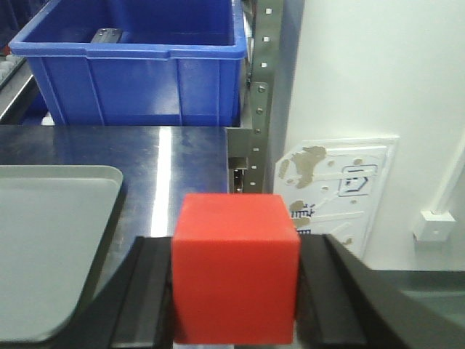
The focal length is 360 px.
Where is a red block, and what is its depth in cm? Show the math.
Position in the image: (236, 241)
Edge pixels: (173, 269), (297, 269)
Apparent span = 297 - 173 = 124 px
Physical span: about 3.1 cm
Distance = focal length * physical span / apparent span = 360 * 3.1 / 124 = 9.0 cm
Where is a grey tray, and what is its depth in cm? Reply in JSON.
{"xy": [55, 207], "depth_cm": 43.2}
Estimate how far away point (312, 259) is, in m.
0.10
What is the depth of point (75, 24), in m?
0.72
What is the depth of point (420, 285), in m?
1.22
